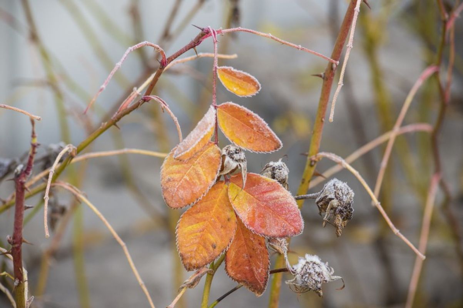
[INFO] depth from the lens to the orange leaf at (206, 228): 26 cm
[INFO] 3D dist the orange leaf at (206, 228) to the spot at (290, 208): 3 cm
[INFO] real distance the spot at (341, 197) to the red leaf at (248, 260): 4 cm
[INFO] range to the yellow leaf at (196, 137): 24 cm
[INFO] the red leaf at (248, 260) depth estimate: 26 cm
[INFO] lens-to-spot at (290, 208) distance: 25 cm
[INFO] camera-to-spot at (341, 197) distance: 26 cm
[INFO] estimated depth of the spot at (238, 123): 26 cm
